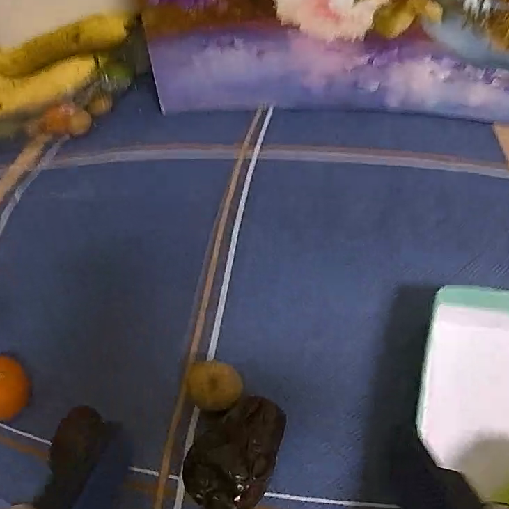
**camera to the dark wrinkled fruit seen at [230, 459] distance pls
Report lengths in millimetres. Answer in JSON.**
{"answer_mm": 163}

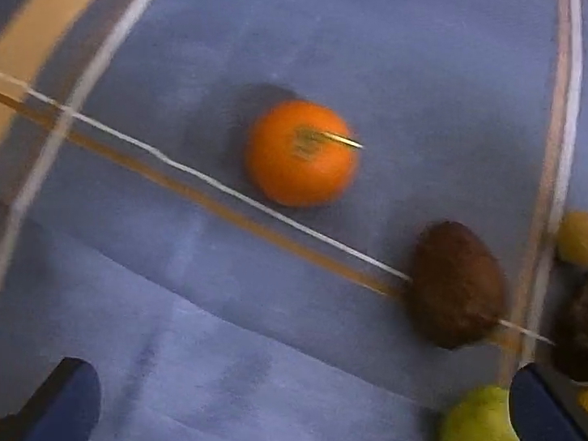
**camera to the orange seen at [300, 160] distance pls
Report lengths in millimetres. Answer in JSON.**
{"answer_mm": 153}

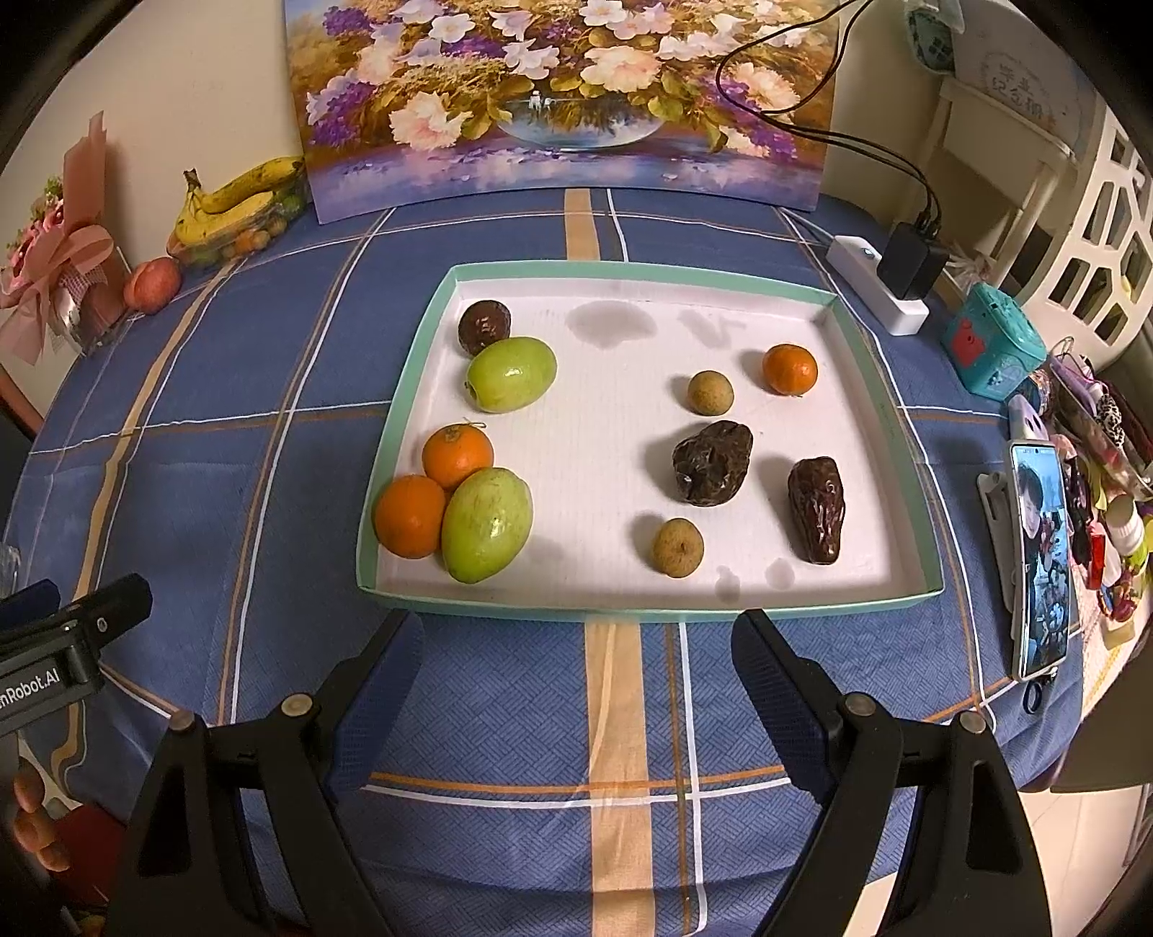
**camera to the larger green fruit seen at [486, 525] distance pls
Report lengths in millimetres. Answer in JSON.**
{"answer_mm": 179}

